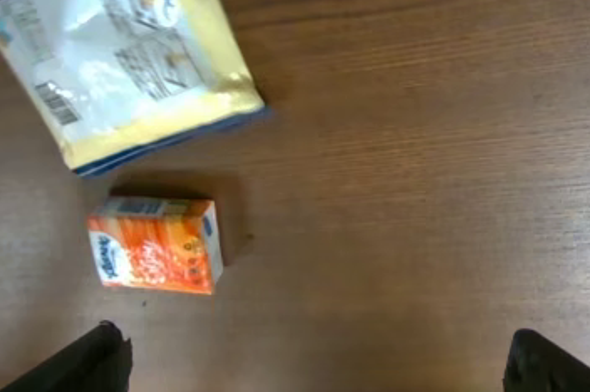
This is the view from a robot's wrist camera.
Query: If this photo were rotated 180 degrees, which side would the orange wrapper be on, left or right?
Result: right
Query: Does the orange wrapper lie within pixel columns 0 to width / 2?
Result: yes
